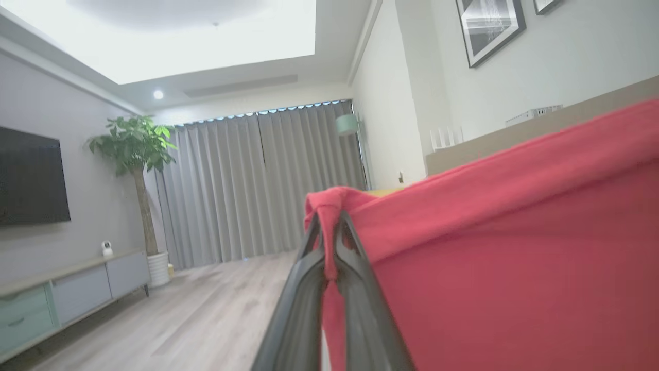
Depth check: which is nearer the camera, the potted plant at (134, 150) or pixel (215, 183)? The potted plant at (134, 150) is the nearer one.
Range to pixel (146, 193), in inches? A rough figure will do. Close to 116 inches.
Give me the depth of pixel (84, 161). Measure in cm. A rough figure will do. Around 239 centimeters.
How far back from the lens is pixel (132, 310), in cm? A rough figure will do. I'd say 215 centimeters.
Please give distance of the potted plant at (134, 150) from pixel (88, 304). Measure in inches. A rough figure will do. Close to 64 inches.
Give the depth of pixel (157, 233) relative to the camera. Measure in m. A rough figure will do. About 3.32 meters from the camera.
